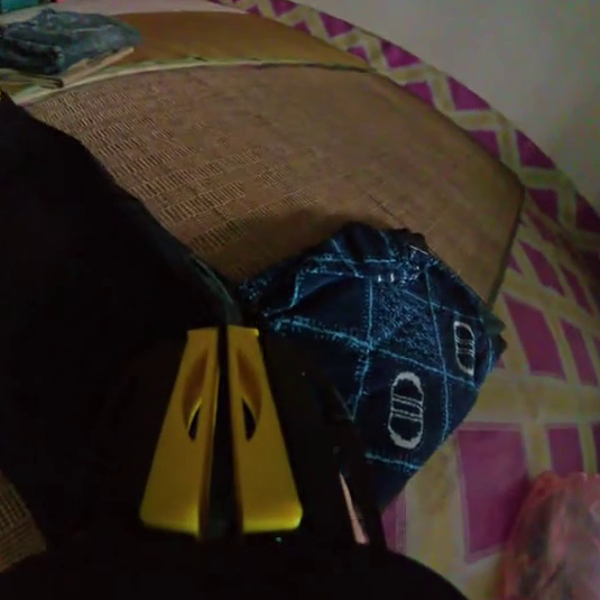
What's the range from the camera to the surface at <363, 359>? approx. 36.7 cm
What is the distance between the camera and the surface at <480, 126>? approx. 141.1 cm
How far off is the surface at <363, 359> from the surface at <300, 298>? approx. 10.2 cm
i need the depth for the surface at <300, 298> approx. 37.9 cm
In this picture, how far from the camera is the surface at <453, 162>? approx. 104.6 cm
What's the camera's distance to the surface at <164, 118>? approx. 58.7 cm
At what distance from the camera does the surface at <182, 112> appear? approx. 62.3 cm
Distance between the surface at <453, 162> and the surface at <182, 112> please approx. 91.3 cm
